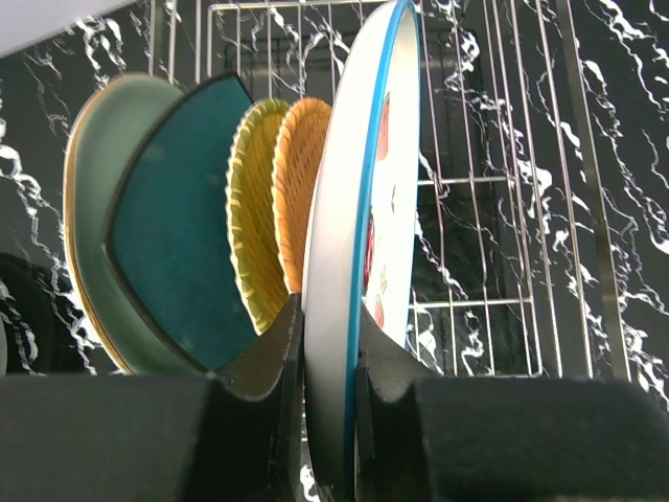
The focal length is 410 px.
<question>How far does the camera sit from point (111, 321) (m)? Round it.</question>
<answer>approx. 0.19 m</answer>
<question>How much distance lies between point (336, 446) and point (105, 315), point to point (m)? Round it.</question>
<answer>approx. 0.15 m</answer>
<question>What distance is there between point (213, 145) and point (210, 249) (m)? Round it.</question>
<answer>approx. 0.07 m</answer>
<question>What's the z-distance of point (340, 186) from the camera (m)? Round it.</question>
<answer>approx. 0.09 m</answer>
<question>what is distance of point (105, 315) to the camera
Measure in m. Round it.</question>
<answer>approx. 0.19 m</answer>
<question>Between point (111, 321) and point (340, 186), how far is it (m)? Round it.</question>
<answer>approx. 0.15 m</answer>
